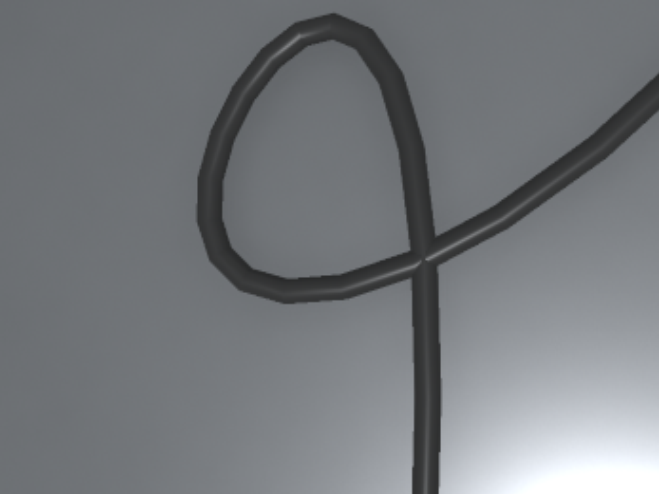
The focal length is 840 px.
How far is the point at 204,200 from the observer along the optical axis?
0.729 ft

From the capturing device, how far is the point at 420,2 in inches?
8.57

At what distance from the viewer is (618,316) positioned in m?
0.20

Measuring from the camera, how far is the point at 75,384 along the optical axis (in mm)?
236

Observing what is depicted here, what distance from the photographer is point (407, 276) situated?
0.21 meters

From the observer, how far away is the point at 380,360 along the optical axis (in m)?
0.21

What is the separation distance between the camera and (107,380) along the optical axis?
0.766ft
